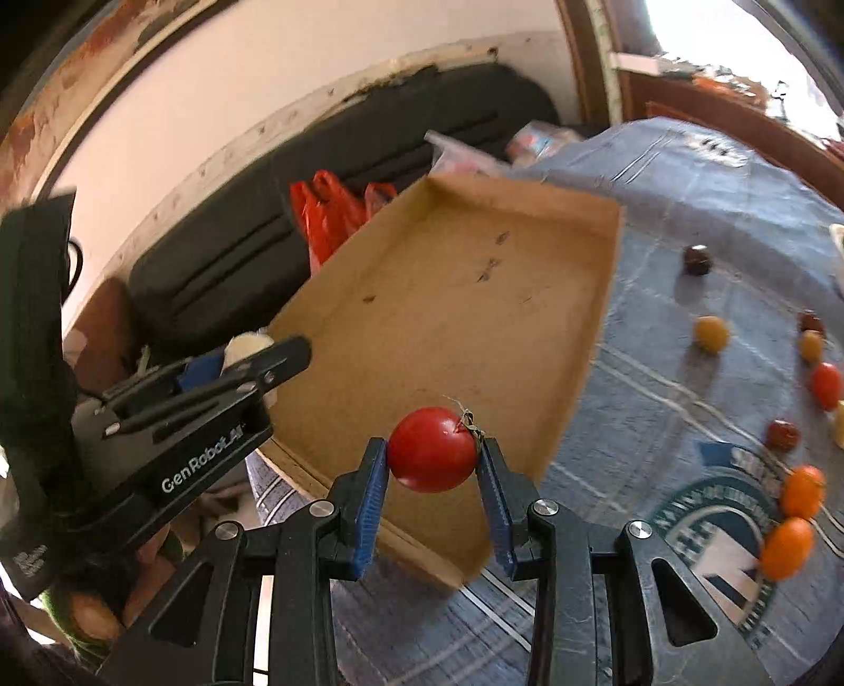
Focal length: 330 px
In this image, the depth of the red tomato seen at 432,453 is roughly 0.10 m.
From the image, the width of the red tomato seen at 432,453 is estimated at 0.03 m.
